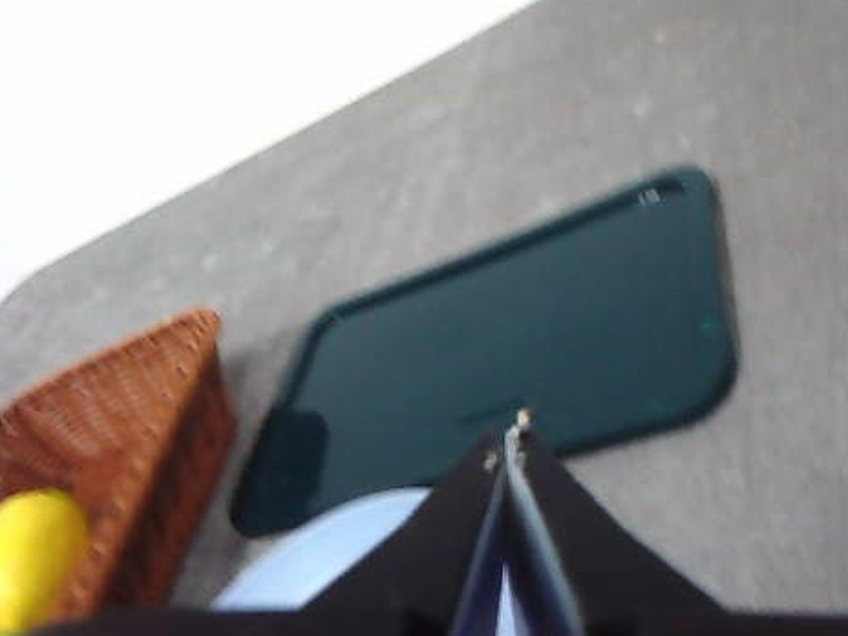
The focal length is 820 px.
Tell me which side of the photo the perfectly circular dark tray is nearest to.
The dark tray isn't circular; it's rectangular with rounded corners.
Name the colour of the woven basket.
Orange-brown
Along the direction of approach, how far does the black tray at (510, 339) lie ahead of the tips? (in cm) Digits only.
25.7
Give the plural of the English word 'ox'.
Oxen
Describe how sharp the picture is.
The picture is blurry, with soft edges throughout.
